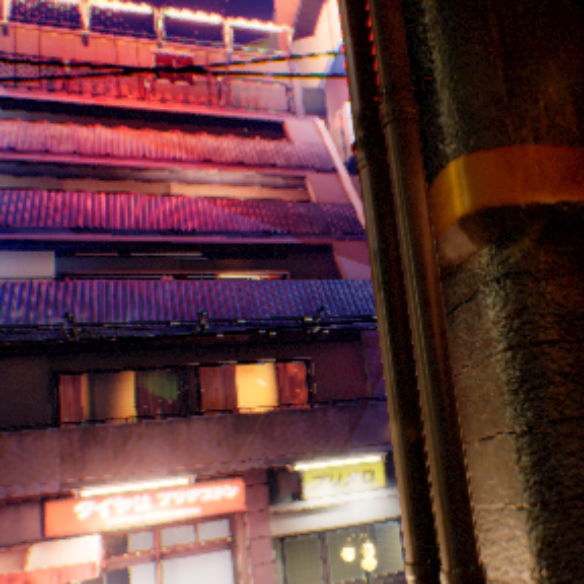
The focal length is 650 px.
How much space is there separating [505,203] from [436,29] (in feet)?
3.78

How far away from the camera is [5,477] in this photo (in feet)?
44.9

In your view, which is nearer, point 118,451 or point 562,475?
point 562,475

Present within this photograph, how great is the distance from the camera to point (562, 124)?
350 centimetres

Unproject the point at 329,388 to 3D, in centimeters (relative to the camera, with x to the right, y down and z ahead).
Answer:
(107, 252, 1673)

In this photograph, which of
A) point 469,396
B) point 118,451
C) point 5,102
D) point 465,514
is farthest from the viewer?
point 5,102

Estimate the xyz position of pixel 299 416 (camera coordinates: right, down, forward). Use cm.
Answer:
(26, 291, 1502)

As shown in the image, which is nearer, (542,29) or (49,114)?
(542,29)

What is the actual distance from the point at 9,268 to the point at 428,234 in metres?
16.4

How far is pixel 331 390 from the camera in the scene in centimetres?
1671

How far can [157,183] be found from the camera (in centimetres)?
2200

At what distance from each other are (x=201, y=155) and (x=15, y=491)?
11.7 metres

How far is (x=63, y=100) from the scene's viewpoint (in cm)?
2331

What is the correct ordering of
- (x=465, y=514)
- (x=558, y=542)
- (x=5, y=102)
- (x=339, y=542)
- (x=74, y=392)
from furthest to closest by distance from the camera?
(x=5, y=102), (x=339, y=542), (x=74, y=392), (x=465, y=514), (x=558, y=542)

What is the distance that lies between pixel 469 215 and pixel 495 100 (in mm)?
664

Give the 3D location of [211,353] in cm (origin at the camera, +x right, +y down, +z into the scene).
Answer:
(-179, 158, 1650)

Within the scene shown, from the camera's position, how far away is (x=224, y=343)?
16.4m

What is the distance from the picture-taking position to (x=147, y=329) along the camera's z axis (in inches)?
599

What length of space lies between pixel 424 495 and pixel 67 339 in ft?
40.4

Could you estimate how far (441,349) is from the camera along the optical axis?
3.36 meters

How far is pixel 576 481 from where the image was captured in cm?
294

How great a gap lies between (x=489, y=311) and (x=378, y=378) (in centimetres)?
1261

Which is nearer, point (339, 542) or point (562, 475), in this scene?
point (562, 475)
